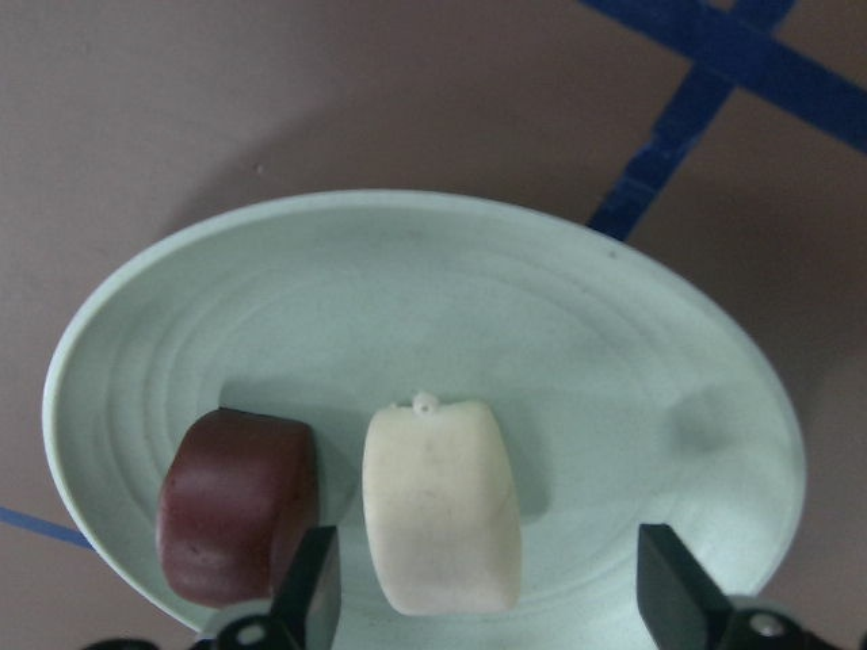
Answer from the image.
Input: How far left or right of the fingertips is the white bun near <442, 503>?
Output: 0.4 inches left.
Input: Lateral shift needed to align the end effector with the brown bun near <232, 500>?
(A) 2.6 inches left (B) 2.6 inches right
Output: A
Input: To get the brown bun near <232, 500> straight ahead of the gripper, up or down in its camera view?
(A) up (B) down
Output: A
